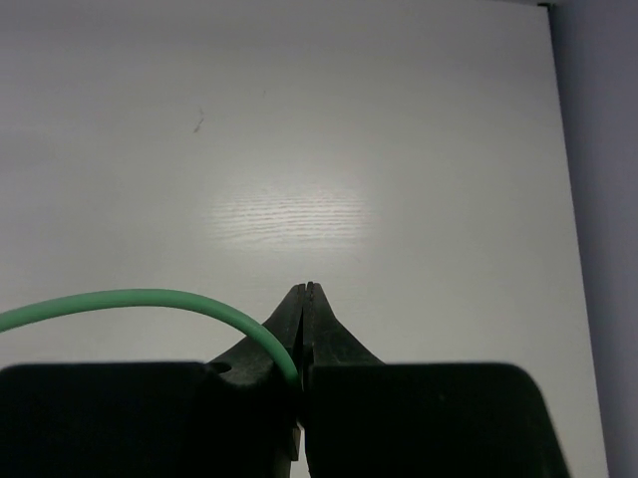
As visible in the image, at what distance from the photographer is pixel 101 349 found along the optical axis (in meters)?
0.35

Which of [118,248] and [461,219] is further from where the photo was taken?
[461,219]

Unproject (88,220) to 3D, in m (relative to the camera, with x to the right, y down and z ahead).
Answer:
(-0.217, -0.020, 0.364)

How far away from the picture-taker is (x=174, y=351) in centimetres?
36.6

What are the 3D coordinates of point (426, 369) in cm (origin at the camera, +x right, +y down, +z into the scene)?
(0.9, 1.1, 3.3)

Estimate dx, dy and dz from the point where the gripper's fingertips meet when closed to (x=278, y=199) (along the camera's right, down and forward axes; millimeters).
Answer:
(-39, -63, 259)

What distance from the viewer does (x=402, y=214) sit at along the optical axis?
43.7cm

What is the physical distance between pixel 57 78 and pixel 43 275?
0.19 metres

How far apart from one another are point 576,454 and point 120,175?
57.9cm

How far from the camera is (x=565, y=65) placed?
517mm

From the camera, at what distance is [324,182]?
0.42 m

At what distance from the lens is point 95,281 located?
1.177ft

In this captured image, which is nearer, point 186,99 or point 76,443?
point 76,443

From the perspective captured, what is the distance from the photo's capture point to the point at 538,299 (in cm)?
46.1

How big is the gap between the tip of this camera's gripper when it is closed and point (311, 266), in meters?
0.26

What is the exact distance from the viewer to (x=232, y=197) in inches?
15.66

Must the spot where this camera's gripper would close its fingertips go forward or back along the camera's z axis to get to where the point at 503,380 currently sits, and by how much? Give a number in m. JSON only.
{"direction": "back", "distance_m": 0.117}

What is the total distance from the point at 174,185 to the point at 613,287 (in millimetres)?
502

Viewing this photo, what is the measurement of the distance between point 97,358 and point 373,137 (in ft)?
1.16

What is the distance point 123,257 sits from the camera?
36.7cm

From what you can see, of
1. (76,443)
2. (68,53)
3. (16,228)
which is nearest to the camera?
(76,443)

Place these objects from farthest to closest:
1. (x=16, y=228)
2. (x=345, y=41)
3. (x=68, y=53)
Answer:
(x=345, y=41)
(x=68, y=53)
(x=16, y=228)

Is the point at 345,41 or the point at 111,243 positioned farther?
the point at 345,41

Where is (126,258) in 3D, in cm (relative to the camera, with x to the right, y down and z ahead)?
(-18.3, 1.5, 36.7)

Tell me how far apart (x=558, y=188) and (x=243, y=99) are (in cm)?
39.5

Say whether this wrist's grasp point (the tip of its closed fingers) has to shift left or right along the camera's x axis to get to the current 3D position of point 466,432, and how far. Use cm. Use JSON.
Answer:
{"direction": "right", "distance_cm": 1.6}

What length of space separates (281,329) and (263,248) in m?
0.30
